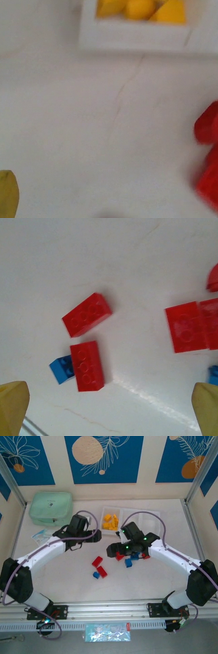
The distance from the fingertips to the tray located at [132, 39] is 0.164 m.
